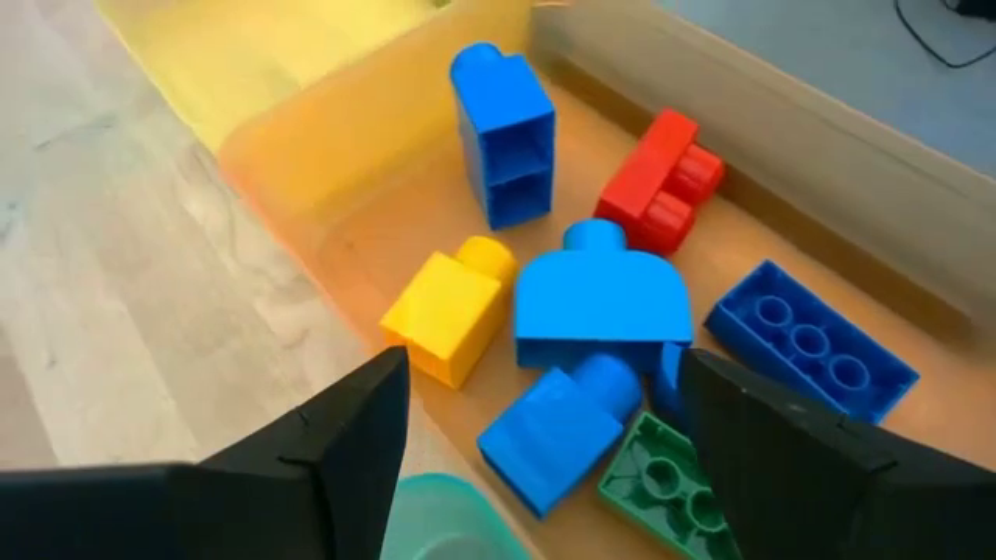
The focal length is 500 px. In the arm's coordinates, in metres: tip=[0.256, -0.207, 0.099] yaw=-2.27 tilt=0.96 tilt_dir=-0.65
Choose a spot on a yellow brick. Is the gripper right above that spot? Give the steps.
Yellow brick: pixel (447, 313)
Spot straight below the gripper: (547, 453)
Offset right in the picture ≈ -0.035 m
Offset up in the picture ≈ 0.051 m
Picture right, in the arm's axes = (cos(yaw), sin(yaw)) = (cos(-2.27), sin(-2.27)) = (-0.644, -0.765)
Picture up, in the arm's axes = (-sin(yaw), cos(yaw)) = (0.765, -0.644)
Move = offset right · picture right + offset up · picture up = -0.035 · (-0.644, -0.765) + 0.051 · (0.765, -0.644) = (0.062, -0.006) m
Goal = tip + move = (0.256, -0.207) + (0.062, -0.006) = (0.318, -0.213) m
Distance to move = √(0.062² + (-0.006)²) = 0.062 m
Lined up (within 0.02 m)? 0.062 ≥ 0.02, so no
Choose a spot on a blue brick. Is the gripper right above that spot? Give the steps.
Blue brick: pixel (780, 329)
Spot straight below the gripper: (547, 453)
Offset right in the picture ≈ 0.091 m
Offset up in the picture ≈ 0.046 m
Picture right, in the arm's axes = (cos(yaw), sin(yaw)) = (cos(-2.27), sin(-2.27)) = (-0.644, -0.765)
Picture up, in the arm's axes = (-sin(yaw), cos(yaw)) = (0.765, -0.644)
Move = offset right · picture right + offset up · picture up = 0.091 · (-0.644, -0.765) + 0.046 · (0.765, -0.644) = (-0.023, -0.099) m
Goal = tip + move = (0.256, -0.207) + (-0.023, -0.099) = (0.233, -0.306) m
Distance to move = √((-0.023)² + (-0.099)²) = 0.102 m
Lined up (within 0.02 m)? 0.102 ≥ 0.02, so no
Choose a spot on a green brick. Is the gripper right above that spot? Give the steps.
Green brick: pixel (655, 487)
Spot straight below the gripper: (547, 453)
Offset right in the picture ≈ 0.036 m
Offset up in the picture ≈ -0.009 m
Picture right, in the arm's axes = (cos(yaw), sin(yaw)) = (cos(-2.27), sin(-2.27)) = (-0.644, -0.765)
Picture up, in the arm's axes = (-sin(yaw), cos(yaw)) = (0.765, -0.644)
Move = offset right · picture right + offset up · picture up = 0.036 · (-0.644, -0.765) + (-0.009) · (0.765, -0.644) = (-0.030, -0.022) m
Goal = tip + move = (0.256, -0.207) + (-0.030, -0.022) = (0.226, -0.229) m
Distance to move = √((-0.030)² + (-0.022)²) = 0.037 m
Lined up (within 0.02 m)? 0.037 ≥ 0.02, so no
